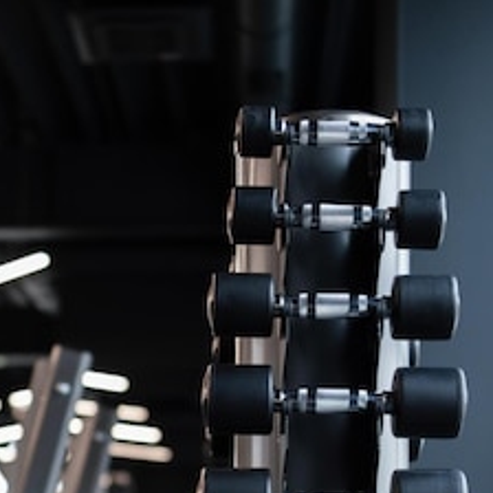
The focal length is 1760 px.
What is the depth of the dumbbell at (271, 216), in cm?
291.0
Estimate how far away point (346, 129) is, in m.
2.955
